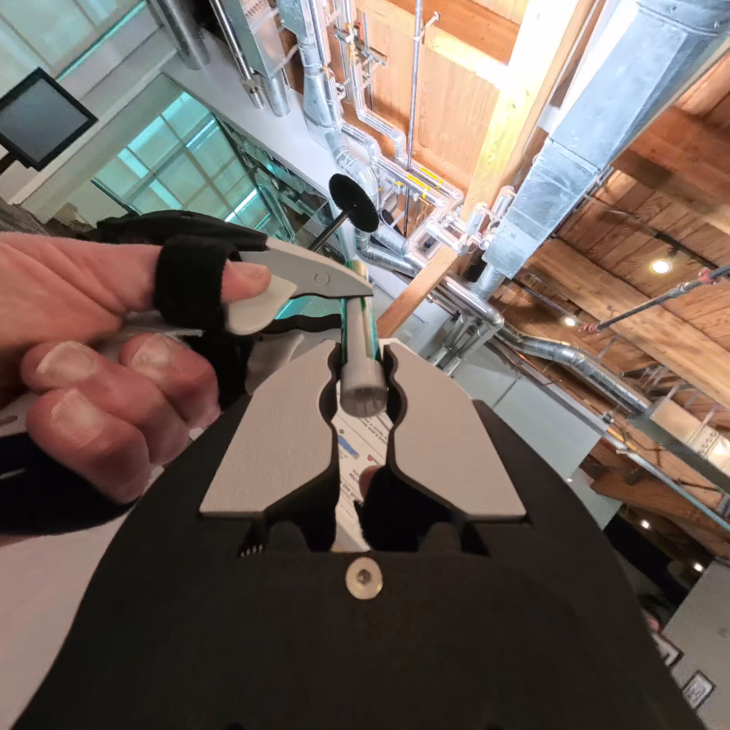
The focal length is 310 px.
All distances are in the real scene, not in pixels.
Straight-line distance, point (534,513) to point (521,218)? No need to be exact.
Best guess: 241 cm.
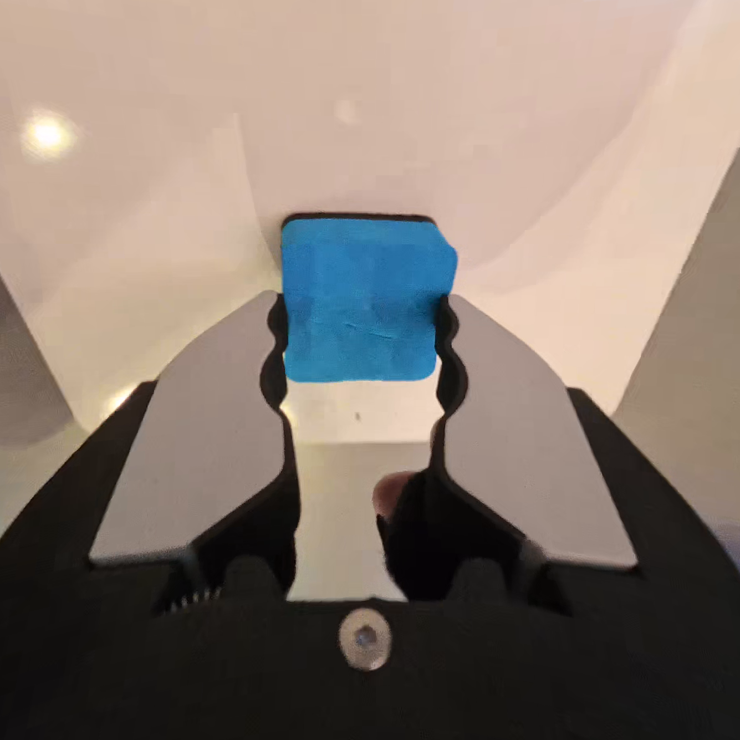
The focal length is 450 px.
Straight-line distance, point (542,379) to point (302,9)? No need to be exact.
Best guess: 10 cm.
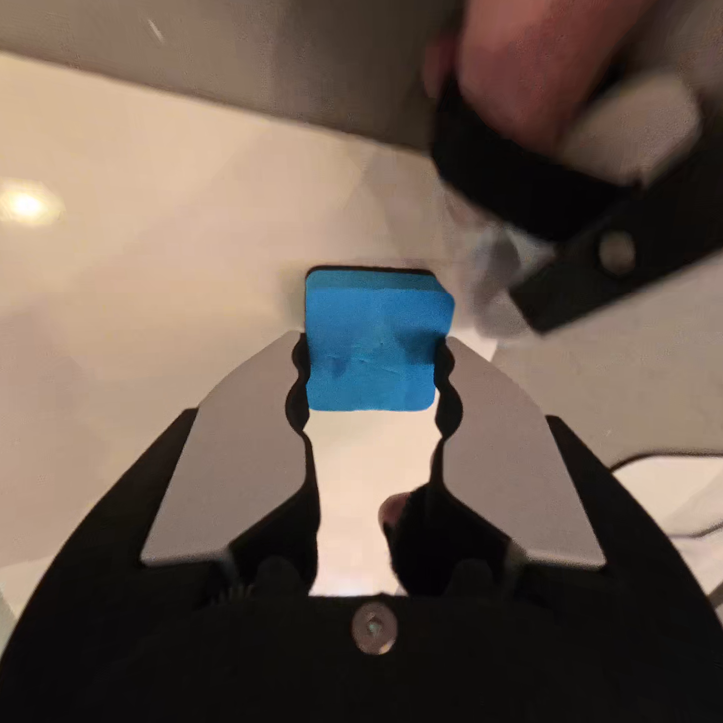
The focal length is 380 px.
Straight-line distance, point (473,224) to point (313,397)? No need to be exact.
Best guess: 8 cm.
